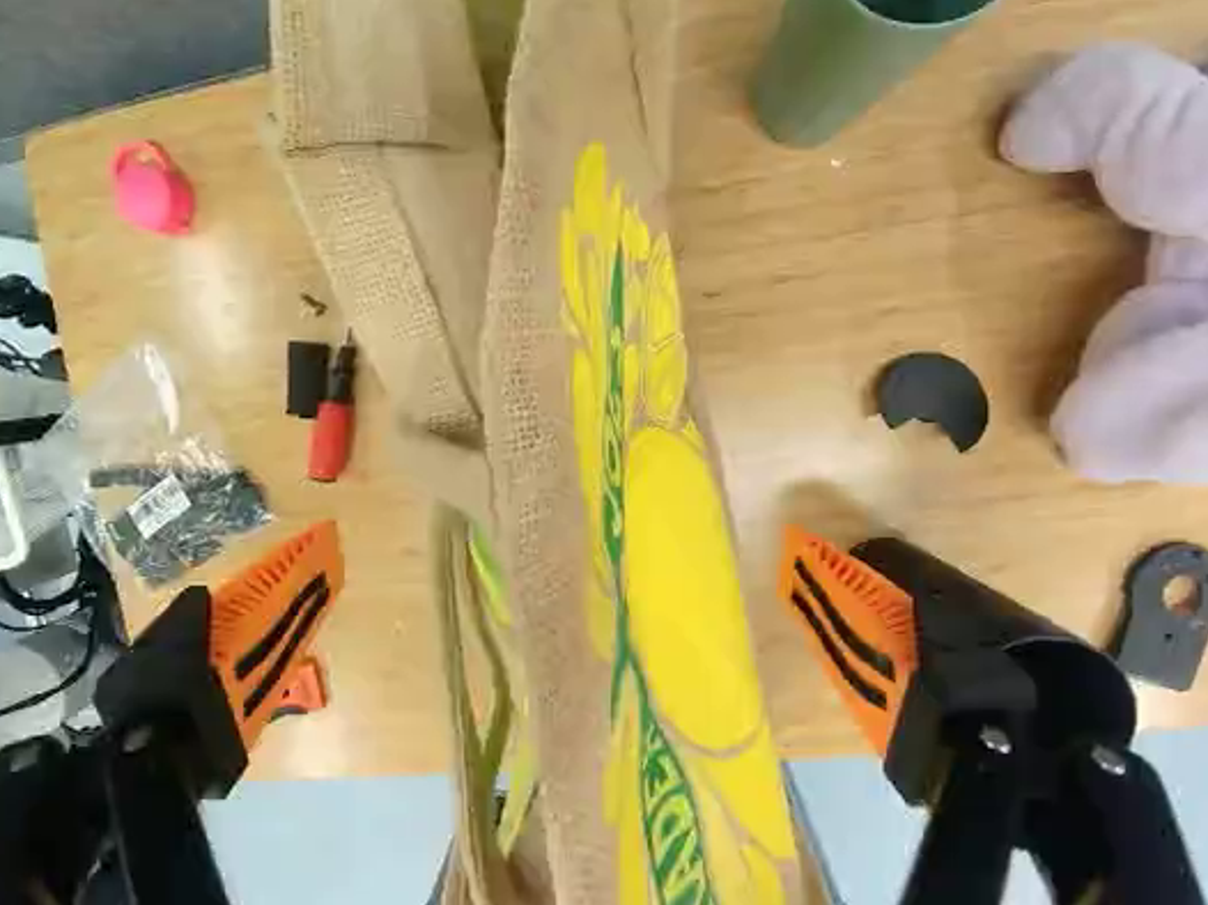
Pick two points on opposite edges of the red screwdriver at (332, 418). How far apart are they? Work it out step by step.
Actual span ≈ 11.1 cm
Edges: (324, 482), (343, 343)
Apparent span = √((343 − 324)² + (482 − 343)²) = 140 px
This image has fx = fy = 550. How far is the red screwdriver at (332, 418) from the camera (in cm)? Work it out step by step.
Depth = focal length × actual span ÷ apparent span = 550 × 11.1 ÷ 140 = 43.6 cm
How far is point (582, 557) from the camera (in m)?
0.152
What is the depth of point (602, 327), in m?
0.194
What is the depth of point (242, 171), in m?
0.440
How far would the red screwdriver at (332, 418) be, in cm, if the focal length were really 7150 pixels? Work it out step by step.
Depth = focal length × actual span ÷ apparent span = 7150 × 11.1 ÷ 140 = 566.9 cm
